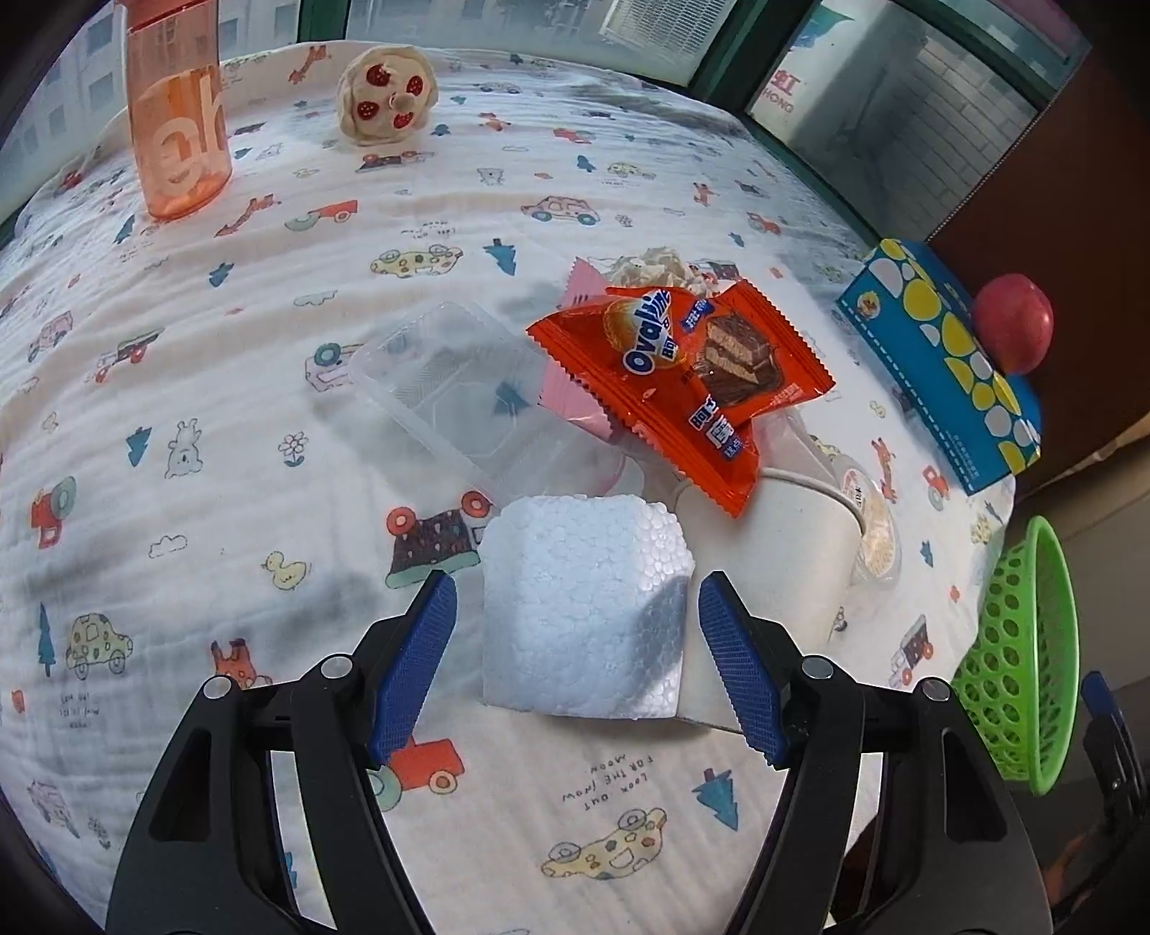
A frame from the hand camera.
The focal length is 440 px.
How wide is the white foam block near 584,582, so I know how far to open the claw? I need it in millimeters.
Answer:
57 mm
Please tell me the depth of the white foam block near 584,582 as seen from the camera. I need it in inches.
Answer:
4.6 in
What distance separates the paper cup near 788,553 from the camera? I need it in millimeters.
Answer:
127 mm
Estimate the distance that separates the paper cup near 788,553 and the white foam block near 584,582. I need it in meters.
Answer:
0.066 m
